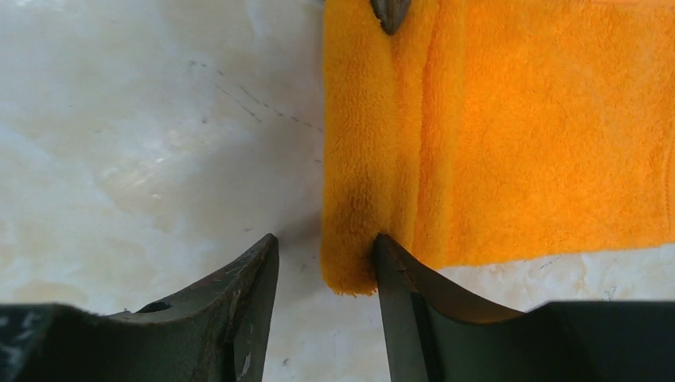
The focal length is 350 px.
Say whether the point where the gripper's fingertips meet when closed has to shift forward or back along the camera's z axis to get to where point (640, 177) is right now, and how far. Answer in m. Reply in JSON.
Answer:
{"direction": "forward", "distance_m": 0.028}

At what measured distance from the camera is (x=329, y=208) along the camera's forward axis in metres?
0.14

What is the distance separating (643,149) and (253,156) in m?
0.20

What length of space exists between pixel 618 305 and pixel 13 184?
0.17 metres

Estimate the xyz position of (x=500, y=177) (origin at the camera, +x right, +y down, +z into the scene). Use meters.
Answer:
(0.074, -0.007, 0.155)

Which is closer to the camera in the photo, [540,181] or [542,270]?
[540,181]

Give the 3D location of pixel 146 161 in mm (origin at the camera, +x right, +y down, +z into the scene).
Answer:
(-74, -12, 133)

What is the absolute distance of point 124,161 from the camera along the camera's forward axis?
131mm

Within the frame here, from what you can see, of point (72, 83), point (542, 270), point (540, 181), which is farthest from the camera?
point (542, 270)

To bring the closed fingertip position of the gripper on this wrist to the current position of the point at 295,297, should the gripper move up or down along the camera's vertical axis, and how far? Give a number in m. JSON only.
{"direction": "down", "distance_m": 0.028}

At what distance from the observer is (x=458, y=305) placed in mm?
73

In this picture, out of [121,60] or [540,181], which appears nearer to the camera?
[121,60]

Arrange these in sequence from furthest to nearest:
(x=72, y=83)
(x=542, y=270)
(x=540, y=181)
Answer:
(x=542, y=270)
(x=540, y=181)
(x=72, y=83)

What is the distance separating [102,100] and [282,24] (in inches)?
2.88

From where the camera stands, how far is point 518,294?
197 millimetres

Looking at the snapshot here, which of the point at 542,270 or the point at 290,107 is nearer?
the point at 290,107

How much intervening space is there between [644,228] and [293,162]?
18.6 cm

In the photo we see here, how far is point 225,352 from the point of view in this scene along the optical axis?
73 millimetres

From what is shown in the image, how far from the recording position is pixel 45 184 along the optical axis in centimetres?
12.6

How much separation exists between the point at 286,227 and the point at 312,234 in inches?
0.48

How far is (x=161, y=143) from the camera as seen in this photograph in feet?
0.44

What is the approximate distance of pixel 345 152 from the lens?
0.13 meters

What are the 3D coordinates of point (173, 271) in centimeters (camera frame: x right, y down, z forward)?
(-6.9, 3.3, 14.4)

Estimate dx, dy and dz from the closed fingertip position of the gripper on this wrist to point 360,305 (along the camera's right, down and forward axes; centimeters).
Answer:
(1.5, 3.5, 2.2)

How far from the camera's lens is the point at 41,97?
120mm

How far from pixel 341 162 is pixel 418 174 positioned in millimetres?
35

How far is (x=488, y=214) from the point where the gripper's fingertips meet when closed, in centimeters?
7.5
